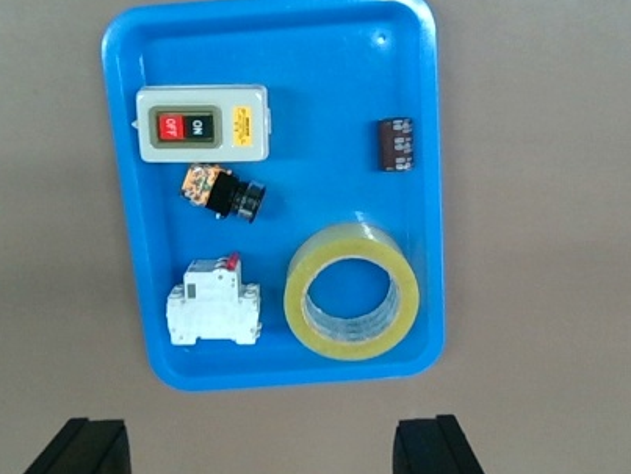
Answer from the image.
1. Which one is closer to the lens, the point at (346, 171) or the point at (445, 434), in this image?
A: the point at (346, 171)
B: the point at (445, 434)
B
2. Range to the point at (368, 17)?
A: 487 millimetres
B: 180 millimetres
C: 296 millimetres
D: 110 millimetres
A
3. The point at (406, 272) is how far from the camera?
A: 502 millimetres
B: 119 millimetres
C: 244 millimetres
A
